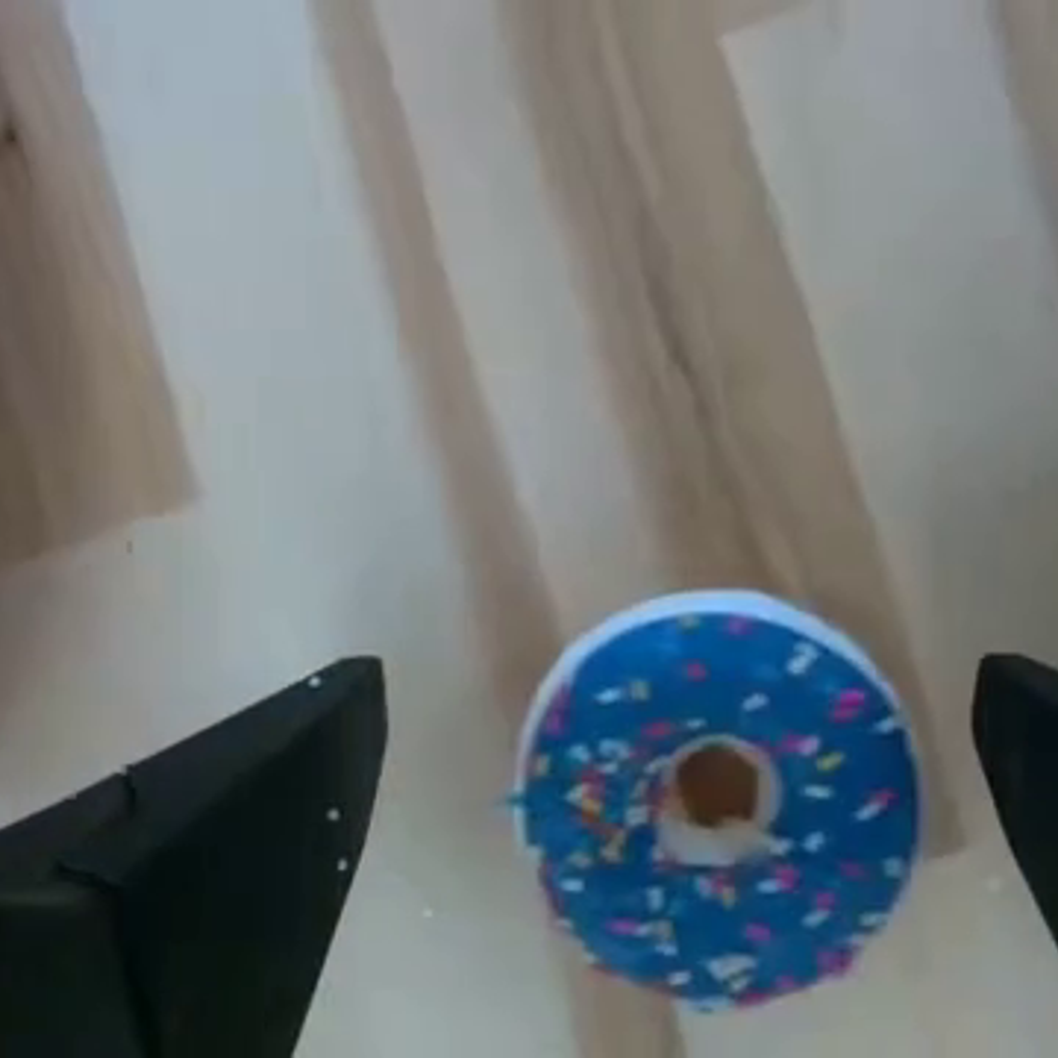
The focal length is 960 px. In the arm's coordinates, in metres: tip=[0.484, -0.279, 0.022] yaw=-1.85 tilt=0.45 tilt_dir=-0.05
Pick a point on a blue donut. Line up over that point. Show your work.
Blue donut: pixel (715, 665)
Where the gripper would land: (688, 704)
Error right in the image: about 0.003 m
Error up in the image: about 0.004 m
Image right, in the arm's axes = (cos(yaw), sin(yaw)) = (cos(-1.85), sin(-1.85)) = (-0.276, -0.961)
Image up, in the arm's axes = (-sin(yaw), cos(yaw)) = (0.961, -0.276)
Move = error right * image right + error up * image up = 0.003 * (-0.276, -0.961) + 0.004 * (0.961, -0.276) = (0.003, -0.004) m
Goal = tip + move = (0.484, -0.279) + (0.003, -0.004) = (0.487, -0.283) m
Distance to move = sqrt(0.003^2 + (-0.004)^2) = 0.005 m
Lined up before the move (within 0.02 m)? 0.005 < 0.02, so yes
